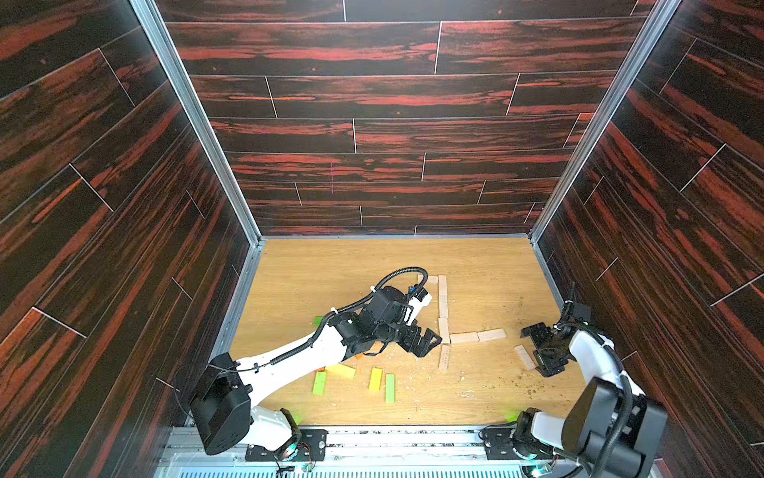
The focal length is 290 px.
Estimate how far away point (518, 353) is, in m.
0.892
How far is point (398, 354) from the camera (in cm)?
90.8
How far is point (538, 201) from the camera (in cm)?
112.9
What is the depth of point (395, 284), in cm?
107.7
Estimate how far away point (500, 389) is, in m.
0.845
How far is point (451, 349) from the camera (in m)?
0.910
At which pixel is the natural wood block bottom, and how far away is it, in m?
(444, 358), 0.883 m
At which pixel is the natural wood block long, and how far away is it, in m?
(442, 279), 1.066 m
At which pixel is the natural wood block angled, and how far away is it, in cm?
(492, 334), 95.7 cm
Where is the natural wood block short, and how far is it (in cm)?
(457, 337), 91.0 cm
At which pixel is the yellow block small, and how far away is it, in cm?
(375, 385), 83.7 cm
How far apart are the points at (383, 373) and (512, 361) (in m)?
0.395
